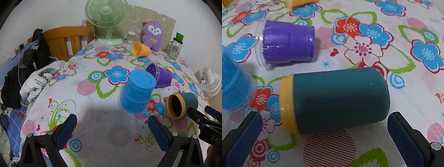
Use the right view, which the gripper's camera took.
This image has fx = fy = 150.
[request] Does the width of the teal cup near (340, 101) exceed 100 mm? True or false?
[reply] false
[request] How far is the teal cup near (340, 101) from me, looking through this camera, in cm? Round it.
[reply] 14 cm
